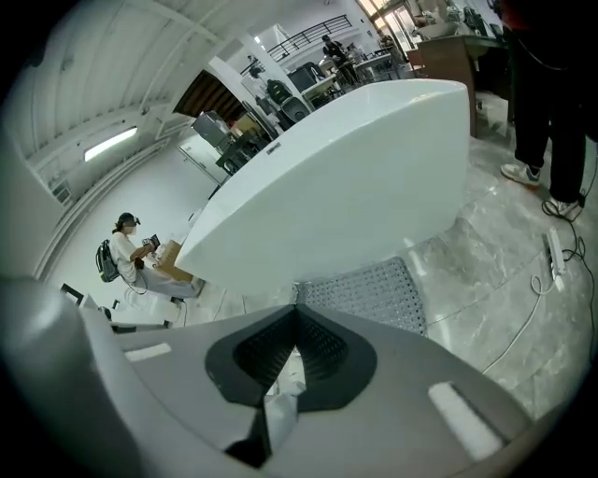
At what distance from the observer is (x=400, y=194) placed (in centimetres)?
34.6

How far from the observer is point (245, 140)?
234.5 cm

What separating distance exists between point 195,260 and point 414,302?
997 millimetres

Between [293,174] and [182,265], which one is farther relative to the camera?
[182,265]

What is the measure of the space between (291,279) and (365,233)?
46.1 centimetres

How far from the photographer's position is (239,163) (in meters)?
2.876

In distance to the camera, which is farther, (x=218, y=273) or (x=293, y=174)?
(x=218, y=273)

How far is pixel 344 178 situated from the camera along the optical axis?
0.323 metres

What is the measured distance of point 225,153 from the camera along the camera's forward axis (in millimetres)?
2623

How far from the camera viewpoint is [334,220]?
430mm

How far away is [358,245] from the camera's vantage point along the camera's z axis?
1.702 ft

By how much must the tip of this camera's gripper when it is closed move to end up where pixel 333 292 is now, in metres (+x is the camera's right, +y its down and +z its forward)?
(0.171, 0.202, 0.541)

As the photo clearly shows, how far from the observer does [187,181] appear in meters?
3.372

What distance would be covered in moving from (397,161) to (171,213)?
168.41 inches

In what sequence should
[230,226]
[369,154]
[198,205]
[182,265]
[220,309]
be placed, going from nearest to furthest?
1. [369,154]
2. [230,226]
3. [182,265]
4. [220,309]
5. [198,205]

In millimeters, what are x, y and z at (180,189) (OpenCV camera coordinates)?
(-3256, -1393, 3158)

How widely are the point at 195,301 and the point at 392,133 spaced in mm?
2454

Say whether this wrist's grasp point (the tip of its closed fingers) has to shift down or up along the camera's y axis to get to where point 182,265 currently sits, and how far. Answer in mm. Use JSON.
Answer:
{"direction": "down", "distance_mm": 100}

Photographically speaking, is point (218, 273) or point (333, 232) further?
point (218, 273)

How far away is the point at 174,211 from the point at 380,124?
4.301m

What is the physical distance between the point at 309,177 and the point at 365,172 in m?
0.137

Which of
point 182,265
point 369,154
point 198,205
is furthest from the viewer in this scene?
point 198,205

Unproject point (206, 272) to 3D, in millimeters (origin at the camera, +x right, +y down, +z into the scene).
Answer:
(-525, 188, 724)

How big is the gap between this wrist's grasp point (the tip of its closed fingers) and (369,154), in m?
0.337

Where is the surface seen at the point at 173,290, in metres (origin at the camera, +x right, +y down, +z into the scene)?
(-1.697, 0.699, 1.500)

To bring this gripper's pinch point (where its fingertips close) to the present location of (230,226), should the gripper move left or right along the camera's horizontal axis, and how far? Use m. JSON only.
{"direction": "left", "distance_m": 0.224}

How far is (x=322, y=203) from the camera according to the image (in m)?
0.384
